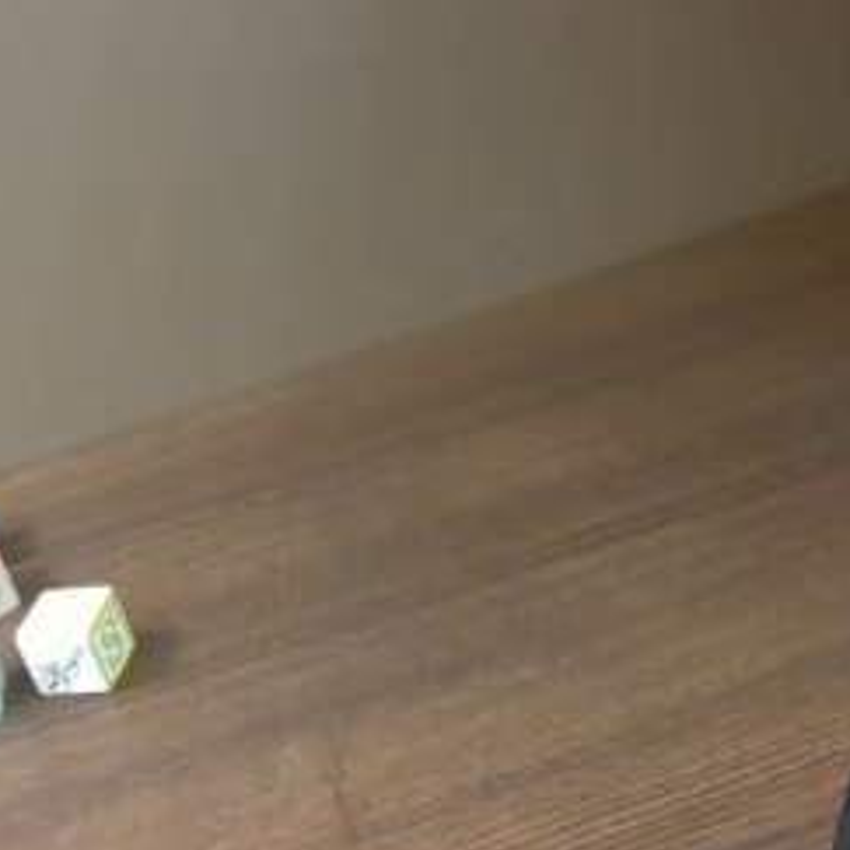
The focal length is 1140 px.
* **the pale cube @ <71, 638> grasp width:** 0.042 m
